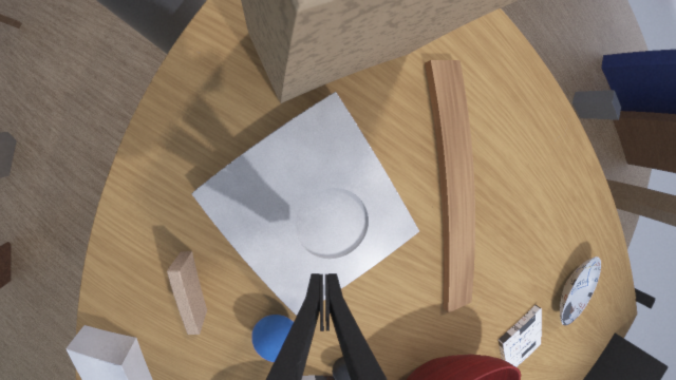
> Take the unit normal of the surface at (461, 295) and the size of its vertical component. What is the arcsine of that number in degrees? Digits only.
90
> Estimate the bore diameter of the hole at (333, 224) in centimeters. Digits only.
5.3
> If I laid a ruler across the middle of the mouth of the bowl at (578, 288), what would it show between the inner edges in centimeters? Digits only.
12.0
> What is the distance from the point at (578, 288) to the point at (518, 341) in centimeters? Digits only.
17.2
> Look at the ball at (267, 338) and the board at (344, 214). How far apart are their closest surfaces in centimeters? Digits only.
0.6
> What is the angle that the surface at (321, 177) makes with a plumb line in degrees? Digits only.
90
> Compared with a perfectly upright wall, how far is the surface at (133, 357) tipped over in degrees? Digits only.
0
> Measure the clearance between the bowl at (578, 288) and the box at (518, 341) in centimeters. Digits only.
3.6
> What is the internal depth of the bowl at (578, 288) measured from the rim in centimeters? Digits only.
2.5
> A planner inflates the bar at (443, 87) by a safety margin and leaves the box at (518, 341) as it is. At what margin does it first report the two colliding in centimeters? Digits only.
12.7
